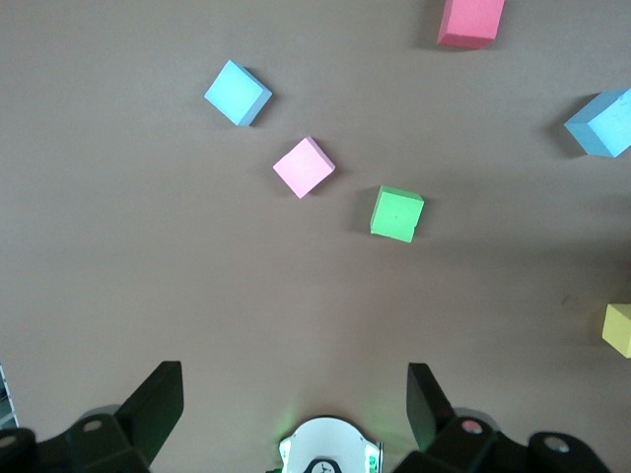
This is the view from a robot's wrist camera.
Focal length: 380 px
**Question:** I want to know how far the green block at (397,207) is from the pink block at (303,168).
**Answer:** ~6 in

**Question:** Let me know whether the pink block at (303,168) exceeds 1 in in width. Reply YES or NO.
**Answer:** YES

**Question:** What's the distance between the light blue cube at (238,94) and the yellow foam cube at (616,330)?
**Answer:** Looks like 26 in.

